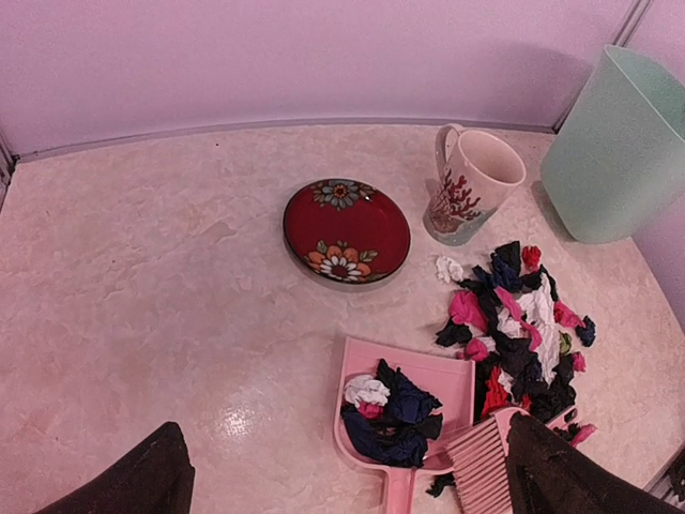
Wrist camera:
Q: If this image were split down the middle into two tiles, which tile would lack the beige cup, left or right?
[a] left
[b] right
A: a
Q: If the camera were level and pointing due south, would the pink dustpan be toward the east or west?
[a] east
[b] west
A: b
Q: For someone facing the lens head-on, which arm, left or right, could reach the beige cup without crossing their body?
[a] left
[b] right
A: a
